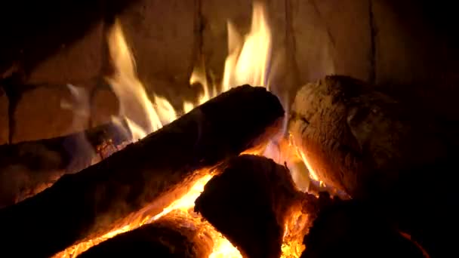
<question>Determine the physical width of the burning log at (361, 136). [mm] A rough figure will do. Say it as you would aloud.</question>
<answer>One hundred twelve millimetres</answer>
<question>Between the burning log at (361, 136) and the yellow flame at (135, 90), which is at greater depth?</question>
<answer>The yellow flame</answer>
